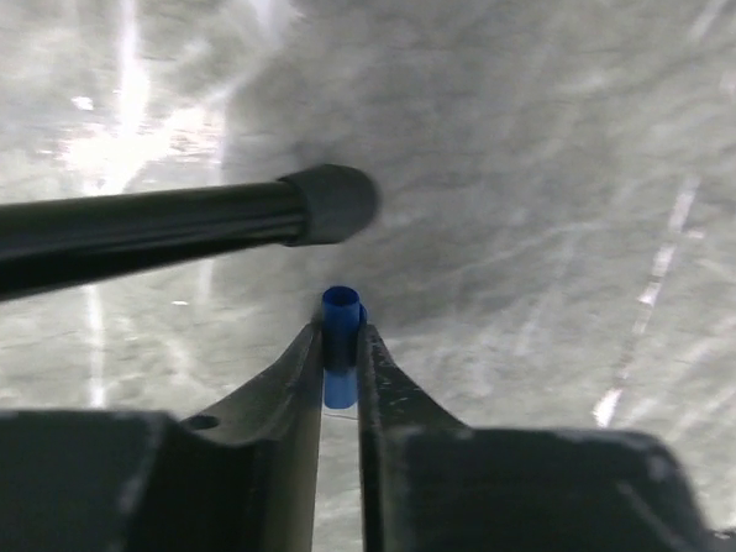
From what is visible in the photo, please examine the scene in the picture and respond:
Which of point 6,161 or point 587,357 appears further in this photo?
point 587,357

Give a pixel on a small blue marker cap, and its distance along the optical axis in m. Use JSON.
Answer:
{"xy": [341, 347], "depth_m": 0.142}

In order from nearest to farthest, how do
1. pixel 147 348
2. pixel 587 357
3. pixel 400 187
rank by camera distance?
1. pixel 400 187
2. pixel 147 348
3. pixel 587 357

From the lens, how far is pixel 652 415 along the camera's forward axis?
0.647 ft

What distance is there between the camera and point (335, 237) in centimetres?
11.0

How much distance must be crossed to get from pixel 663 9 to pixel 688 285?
0.089 meters

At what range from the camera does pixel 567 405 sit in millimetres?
187

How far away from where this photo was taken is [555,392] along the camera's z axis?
0.181 meters

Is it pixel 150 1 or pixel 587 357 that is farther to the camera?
pixel 587 357

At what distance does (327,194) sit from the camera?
105mm

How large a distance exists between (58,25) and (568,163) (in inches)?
4.83

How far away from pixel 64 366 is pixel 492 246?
0.135 meters

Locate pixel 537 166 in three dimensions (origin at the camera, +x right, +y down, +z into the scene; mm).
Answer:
(45, -29, 128)

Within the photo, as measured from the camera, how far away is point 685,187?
13.7cm

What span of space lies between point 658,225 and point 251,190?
12.0 cm

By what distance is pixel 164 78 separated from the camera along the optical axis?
0.345 ft

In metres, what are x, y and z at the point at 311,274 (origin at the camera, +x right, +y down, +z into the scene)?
(-0.016, 0.000, 0.139)

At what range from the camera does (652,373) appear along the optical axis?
182mm
